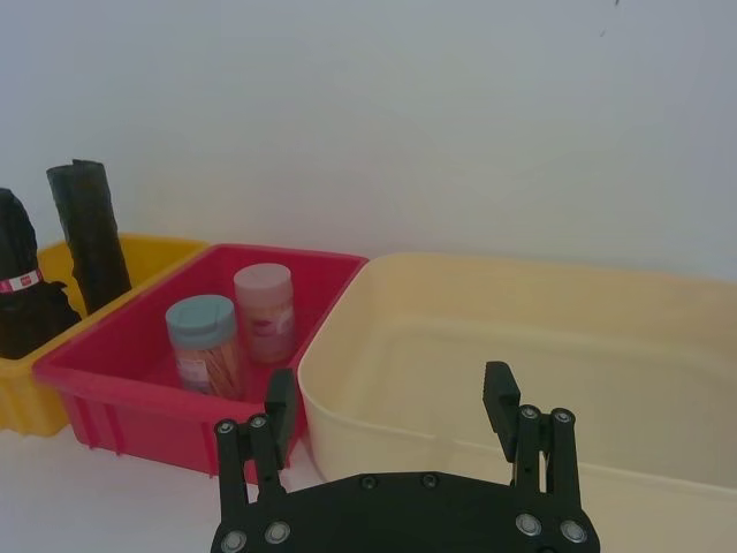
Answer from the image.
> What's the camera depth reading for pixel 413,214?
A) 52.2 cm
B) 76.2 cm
A) 52.2 cm
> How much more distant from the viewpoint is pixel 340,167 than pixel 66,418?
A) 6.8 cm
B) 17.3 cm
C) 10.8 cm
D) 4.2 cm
B) 17.3 cm
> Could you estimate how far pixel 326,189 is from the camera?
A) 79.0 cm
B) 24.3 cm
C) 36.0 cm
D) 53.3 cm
D) 53.3 cm
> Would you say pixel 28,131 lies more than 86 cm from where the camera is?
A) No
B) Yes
A) No
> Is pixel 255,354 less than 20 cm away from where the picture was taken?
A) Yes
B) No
B) No
